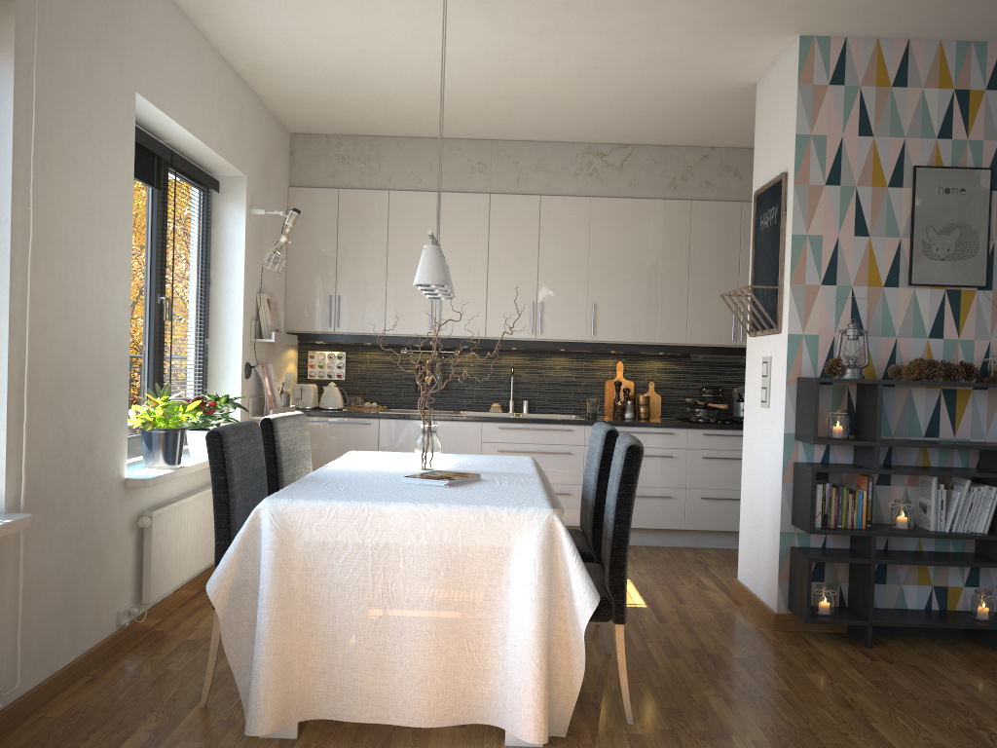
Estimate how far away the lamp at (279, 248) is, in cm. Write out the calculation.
Endpoints: (277, 211), (277, 273)
Actual size: about 37.2 cm
Size in the image = 273 - 211 = 62 px
Focal length: about 860 px
Distance = focal length * actual size / size in the image = 860 * 37.2 / 62 = 516.0 cm
